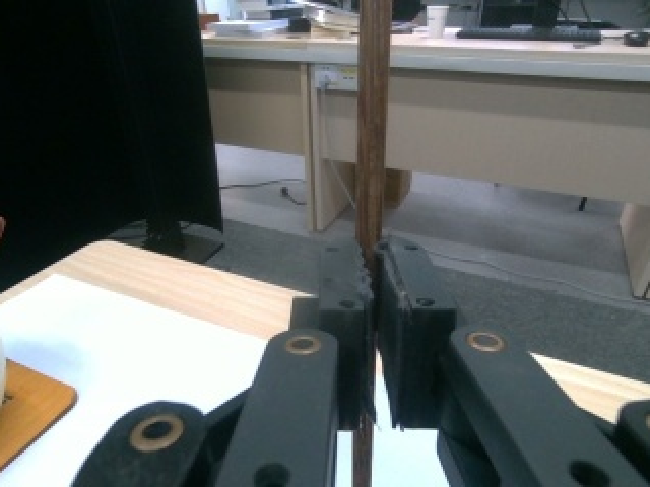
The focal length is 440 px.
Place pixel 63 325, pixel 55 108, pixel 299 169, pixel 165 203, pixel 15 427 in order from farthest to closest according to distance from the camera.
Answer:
1. pixel 299 169
2. pixel 165 203
3. pixel 55 108
4. pixel 63 325
5. pixel 15 427

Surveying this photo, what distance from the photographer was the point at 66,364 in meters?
0.365

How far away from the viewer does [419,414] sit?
79 mm

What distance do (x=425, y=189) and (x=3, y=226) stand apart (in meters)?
2.060

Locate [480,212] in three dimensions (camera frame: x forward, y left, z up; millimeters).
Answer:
(2010, -709, 143)

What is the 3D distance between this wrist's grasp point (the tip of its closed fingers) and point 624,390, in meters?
0.346

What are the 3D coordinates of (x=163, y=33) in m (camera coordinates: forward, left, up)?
(1.287, 0.472, 0.615)

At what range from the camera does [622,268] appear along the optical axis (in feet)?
5.262

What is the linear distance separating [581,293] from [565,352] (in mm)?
331

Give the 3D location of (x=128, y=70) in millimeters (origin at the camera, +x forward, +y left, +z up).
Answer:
(1323, 589, 522)

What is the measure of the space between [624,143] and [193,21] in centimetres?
127.7

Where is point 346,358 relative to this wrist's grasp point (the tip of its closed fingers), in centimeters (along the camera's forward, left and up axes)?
(-3.7, 0.6, -1.3)

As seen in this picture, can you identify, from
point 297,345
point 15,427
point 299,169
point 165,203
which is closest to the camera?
point 297,345

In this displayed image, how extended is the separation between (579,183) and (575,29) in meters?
0.579

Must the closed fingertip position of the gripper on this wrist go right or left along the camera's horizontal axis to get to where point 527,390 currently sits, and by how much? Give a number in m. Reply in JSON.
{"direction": "right", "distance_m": 0.017}

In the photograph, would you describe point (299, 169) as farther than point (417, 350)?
Yes

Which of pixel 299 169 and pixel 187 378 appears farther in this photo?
pixel 299 169

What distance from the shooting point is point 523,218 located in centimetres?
196.0

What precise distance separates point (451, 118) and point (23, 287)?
1.278 m

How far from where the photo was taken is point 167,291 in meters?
0.480

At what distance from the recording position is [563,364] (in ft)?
1.220

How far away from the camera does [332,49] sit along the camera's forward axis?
146.0 centimetres

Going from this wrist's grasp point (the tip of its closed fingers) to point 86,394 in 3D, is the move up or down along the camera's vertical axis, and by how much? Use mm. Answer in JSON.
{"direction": "down", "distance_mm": 109}

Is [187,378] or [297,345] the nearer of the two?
[297,345]

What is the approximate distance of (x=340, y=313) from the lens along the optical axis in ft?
0.242

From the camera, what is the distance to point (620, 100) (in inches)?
47.44

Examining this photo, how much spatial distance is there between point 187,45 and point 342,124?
23.01 inches
